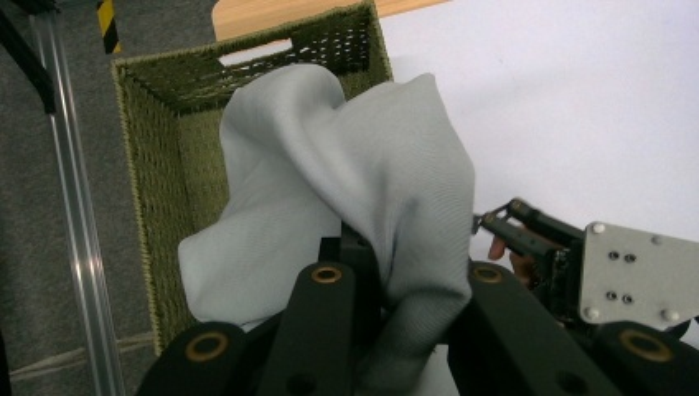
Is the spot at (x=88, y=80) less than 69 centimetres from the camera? no
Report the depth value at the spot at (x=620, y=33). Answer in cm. It's roughly 45.2 centimetres from the lens.
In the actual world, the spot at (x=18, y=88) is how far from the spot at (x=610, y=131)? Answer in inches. roughly 64.1 inches
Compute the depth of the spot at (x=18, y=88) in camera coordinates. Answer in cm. 118.1 centimetres.
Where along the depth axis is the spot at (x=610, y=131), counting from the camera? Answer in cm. Approximately 43.8 centimetres.
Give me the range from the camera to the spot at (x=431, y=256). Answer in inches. Maybe 2.8 inches.
